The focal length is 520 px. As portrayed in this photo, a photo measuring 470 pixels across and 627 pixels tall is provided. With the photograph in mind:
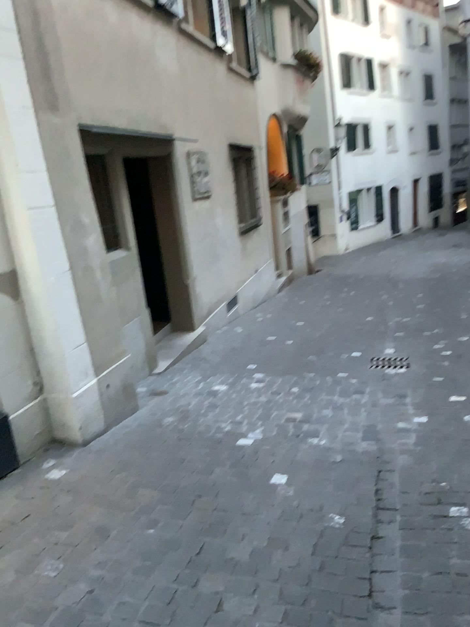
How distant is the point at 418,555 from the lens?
6.74 ft

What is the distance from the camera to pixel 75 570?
205 centimetres

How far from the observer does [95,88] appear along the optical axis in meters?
4.45

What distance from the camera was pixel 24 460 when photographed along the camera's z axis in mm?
3062

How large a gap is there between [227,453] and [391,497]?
99 cm

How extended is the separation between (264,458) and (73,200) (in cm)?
199

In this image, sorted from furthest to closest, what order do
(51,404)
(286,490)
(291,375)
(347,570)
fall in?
(291,375) → (51,404) → (286,490) → (347,570)

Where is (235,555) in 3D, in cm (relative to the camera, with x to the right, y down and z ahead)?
(0, 101, 211)

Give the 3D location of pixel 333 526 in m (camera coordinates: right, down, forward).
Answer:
(0.44, 0.97, 2.29)

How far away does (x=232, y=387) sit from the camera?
4477 mm

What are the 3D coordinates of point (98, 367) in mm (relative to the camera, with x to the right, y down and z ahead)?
(-909, 406, 3473)

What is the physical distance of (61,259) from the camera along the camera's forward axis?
3170 mm

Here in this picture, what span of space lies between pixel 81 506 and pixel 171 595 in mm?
830

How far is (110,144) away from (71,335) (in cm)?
221

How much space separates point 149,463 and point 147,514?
558 millimetres

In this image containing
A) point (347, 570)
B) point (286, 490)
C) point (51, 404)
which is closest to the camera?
point (347, 570)

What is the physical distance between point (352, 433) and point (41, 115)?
270 centimetres

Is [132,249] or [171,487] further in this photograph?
[132,249]

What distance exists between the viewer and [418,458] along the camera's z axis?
288 cm

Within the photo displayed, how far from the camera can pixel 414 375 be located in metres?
4.49

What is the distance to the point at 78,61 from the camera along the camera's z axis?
4215 mm

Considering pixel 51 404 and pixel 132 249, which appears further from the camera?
pixel 132 249
